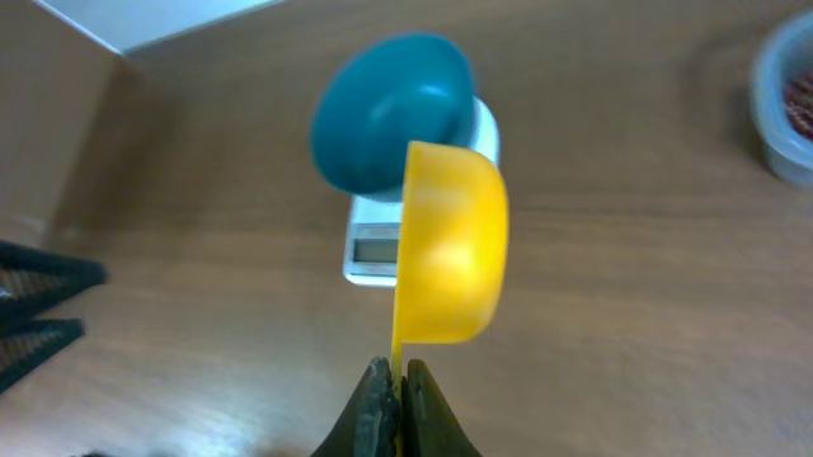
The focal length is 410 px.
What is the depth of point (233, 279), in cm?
53.8
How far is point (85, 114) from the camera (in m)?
0.866
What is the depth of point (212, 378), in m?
0.498
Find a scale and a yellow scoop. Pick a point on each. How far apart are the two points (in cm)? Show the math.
Scale: at (374, 226), depth ≈ 44.1 cm
Yellow scoop: at (452, 245), depth ≈ 9.9 cm
Offset across the image ≈ 4.3 cm
Depth offset = 44.1 - 9.9 = 34.2 cm
Total distance = sqrt(offset across the image^2 + depth offset^2) = sqrt(4.3^2 + 34.2^2) = 34.5 cm
